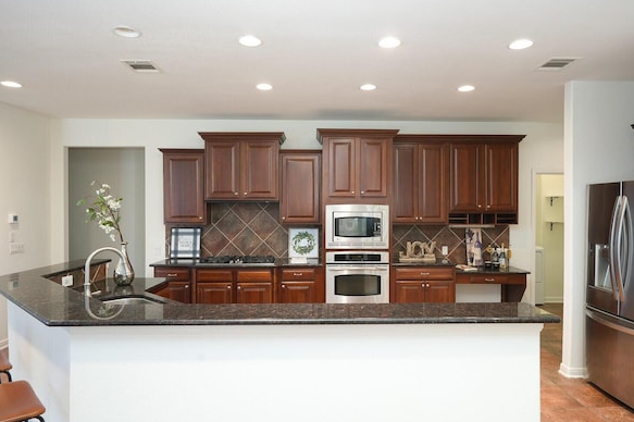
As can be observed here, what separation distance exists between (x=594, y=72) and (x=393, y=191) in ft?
7.10

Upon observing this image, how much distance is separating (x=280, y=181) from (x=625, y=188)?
3224 millimetres

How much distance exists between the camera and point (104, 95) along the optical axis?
13.0ft

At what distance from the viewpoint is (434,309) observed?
173 centimetres

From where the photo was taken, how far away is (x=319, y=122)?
16.5ft

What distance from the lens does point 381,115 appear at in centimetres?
473

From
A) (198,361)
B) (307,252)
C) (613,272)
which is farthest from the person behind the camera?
(307,252)

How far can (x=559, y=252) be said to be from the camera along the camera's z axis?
20.5 feet

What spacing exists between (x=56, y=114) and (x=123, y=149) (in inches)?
46.5

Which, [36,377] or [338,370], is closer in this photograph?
[338,370]

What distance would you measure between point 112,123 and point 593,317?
5.41m

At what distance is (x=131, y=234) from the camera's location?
591cm

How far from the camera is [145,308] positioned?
181cm

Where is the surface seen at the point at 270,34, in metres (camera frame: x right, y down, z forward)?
(-0.29, -1.09, 2.53)

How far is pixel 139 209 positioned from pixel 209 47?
3.82 metres

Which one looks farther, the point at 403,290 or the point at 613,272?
the point at 403,290

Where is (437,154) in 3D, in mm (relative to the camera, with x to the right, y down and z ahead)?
(1400, -649, 4723)

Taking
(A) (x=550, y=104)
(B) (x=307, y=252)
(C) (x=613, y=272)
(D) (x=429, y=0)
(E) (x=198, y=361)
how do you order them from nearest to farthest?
(E) (x=198, y=361)
(D) (x=429, y=0)
(C) (x=613, y=272)
(A) (x=550, y=104)
(B) (x=307, y=252)

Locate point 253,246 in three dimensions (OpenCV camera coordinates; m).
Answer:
(-0.78, 0.44, 5.10)

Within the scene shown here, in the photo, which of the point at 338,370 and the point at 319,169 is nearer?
the point at 338,370

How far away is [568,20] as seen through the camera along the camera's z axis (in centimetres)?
230

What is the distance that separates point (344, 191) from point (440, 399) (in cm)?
304

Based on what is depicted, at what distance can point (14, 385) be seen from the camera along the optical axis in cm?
189
